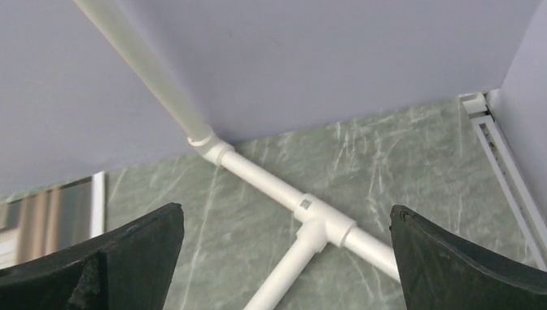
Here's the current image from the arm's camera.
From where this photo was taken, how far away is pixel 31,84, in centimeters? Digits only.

38.9

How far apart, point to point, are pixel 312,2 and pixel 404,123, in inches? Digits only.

8.2

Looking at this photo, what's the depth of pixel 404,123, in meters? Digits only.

0.452

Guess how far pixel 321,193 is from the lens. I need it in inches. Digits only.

16.9

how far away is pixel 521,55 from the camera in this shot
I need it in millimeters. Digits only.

389

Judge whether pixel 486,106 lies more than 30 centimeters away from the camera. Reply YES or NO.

YES

